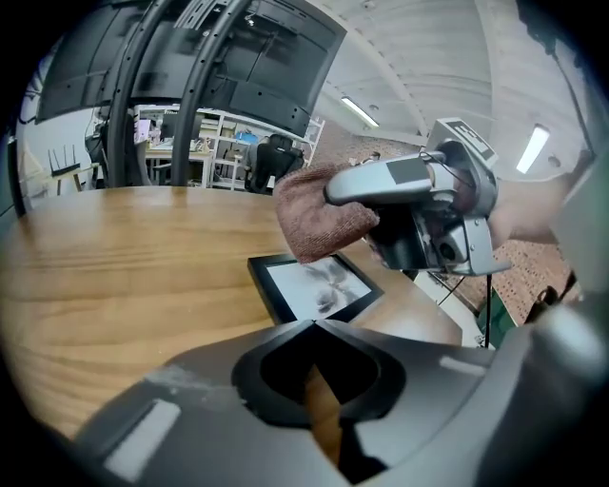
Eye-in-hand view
Prompt: Please give distance of the surface at [217, 223] from the surface at [343, 218].
Response: 0.225 m

Prompt: When you look at this photo, can you tell me which of the two, the surface at [265, 201] or the surface at [217, 223], is positioned farther away from the camera that took it?
Response: The surface at [265, 201]

Prompt: Judging from the image, how far is the surface at [279, 151] from the surface at [249, 255]?
Response: 1.822 m

Prompt: Am I right that the surface at [216, 218] is closer to the camera than the surface at [343, 218], or not? (Y/N)
Response: N

Prompt: What's the z-distance of the surface at [279, 151] from the camera?
Response: 1.546 m

